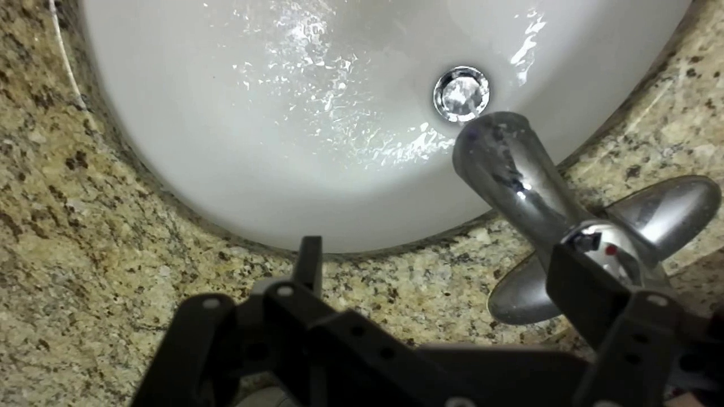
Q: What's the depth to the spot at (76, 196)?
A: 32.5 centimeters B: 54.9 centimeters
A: A: 32.5 centimeters
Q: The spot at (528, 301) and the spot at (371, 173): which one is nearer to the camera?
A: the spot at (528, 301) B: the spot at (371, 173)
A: A: the spot at (528, 301)
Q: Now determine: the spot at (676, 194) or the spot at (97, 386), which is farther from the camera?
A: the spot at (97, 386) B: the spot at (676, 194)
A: A: the spot at (97, 386)
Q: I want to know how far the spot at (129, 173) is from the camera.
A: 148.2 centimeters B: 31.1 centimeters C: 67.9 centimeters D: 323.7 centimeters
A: B: 31.1 centimeters
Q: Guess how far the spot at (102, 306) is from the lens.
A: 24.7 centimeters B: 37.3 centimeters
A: B: 37.3 centimeters
